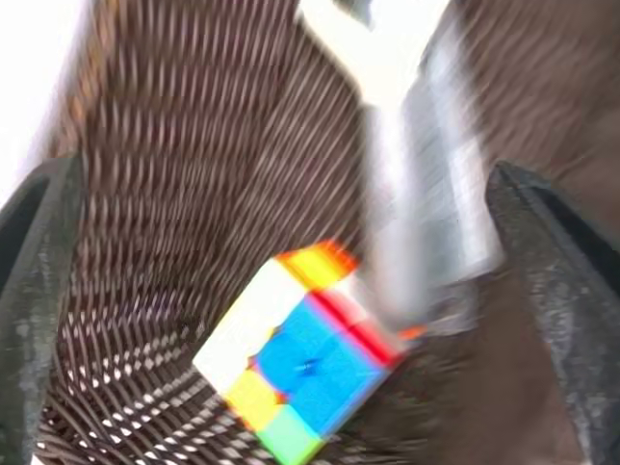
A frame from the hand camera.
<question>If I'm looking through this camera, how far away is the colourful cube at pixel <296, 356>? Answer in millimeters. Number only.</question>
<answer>229</answer>
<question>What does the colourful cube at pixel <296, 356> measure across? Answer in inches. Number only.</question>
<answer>2.8</answer>
